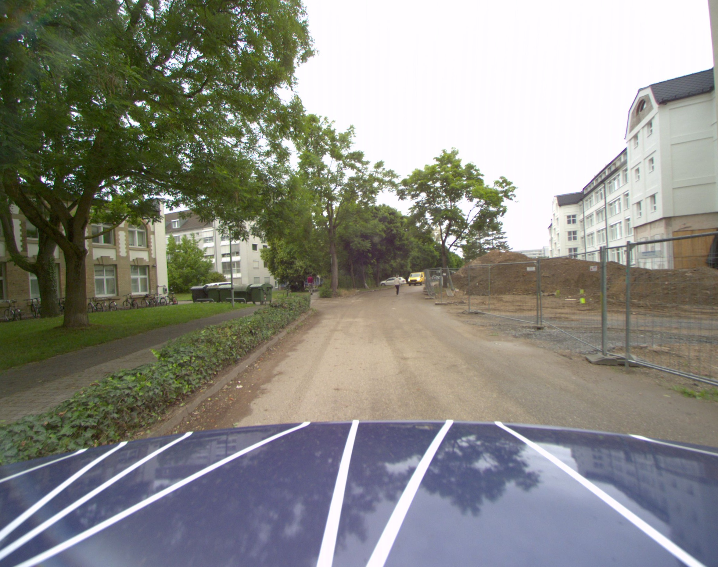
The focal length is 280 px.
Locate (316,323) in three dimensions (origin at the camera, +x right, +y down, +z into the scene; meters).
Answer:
(-1.68, 1.56, 10.84)

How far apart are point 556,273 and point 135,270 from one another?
30132mm

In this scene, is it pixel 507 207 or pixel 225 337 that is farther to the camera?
pixel 507 207

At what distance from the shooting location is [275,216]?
7.20 m

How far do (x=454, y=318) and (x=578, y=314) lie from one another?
4.58 m

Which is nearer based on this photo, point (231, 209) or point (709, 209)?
point (231, 209)

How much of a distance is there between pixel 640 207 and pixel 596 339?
3790 centimetres

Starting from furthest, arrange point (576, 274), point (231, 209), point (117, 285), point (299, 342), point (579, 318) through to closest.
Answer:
1. point (117, 285)
2. point (576, 274)
3. point (579, 318)
4. point (299, 342)
5. point (231, 209)

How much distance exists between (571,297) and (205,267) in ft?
132

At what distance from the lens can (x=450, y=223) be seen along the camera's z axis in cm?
2322

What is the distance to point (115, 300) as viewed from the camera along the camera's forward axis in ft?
64.2

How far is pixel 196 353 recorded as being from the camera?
4.18 m

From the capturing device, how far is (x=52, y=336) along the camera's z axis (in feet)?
25.8

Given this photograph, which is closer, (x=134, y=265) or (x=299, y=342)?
(x=299, y=342)

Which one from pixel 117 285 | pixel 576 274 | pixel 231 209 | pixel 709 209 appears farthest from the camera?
pixel 709 209

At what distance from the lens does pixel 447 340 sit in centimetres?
751

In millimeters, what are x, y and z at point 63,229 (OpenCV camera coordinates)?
(-8788, -1602, 8158)

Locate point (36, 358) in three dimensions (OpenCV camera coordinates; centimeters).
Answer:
(-684, 160, 583)

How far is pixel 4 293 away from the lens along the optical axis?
15583 millimetres

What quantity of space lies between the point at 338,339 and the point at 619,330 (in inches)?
315

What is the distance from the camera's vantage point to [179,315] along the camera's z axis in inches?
505

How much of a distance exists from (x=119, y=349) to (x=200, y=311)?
830 cm

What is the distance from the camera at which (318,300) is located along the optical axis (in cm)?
2179
